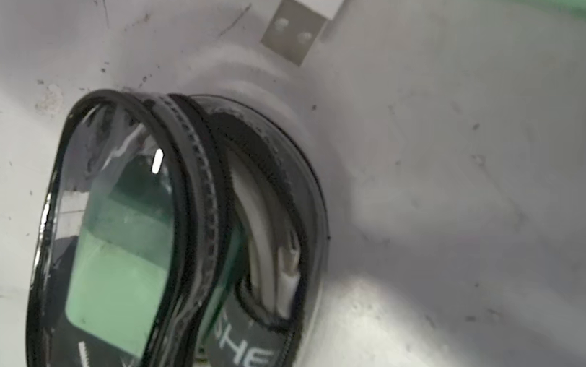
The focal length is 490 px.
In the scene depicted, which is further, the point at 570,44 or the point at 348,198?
the point at 348,198

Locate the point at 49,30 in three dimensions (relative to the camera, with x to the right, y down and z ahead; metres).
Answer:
(-0.097, -0.057, 0.174)

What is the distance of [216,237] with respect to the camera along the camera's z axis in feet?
0.34

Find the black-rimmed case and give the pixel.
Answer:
(124, 184)

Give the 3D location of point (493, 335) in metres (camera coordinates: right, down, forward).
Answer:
(0.041, 0.030, 0.125)

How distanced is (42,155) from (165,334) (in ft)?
0.40

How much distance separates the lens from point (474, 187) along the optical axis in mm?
120

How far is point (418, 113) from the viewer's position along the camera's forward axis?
122 millimetres

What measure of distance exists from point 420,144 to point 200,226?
55mm

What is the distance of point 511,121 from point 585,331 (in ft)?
0.13

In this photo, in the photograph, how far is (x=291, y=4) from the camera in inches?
4.49

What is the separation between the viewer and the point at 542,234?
4.60 inches

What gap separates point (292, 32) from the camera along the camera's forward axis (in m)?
0.12

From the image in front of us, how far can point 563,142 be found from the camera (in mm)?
112

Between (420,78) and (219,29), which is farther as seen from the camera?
(219,29)

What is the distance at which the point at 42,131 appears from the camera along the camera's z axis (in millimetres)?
185

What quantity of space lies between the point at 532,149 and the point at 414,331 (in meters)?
0.05

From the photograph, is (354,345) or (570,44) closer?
(570,44)
